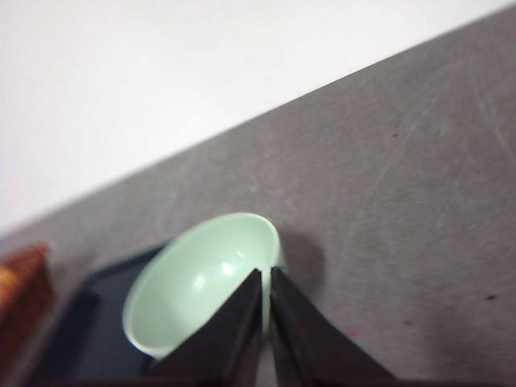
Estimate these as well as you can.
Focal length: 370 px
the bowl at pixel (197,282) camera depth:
35.7 cm.
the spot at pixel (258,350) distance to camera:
10.8 cm.
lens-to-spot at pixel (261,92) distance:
70.3 cm.
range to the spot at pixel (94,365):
34.7 cm.
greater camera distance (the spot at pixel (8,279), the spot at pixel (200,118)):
The spot at pixel (200,118).
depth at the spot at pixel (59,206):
86.2 cm.
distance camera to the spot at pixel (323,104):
61.4 cm.
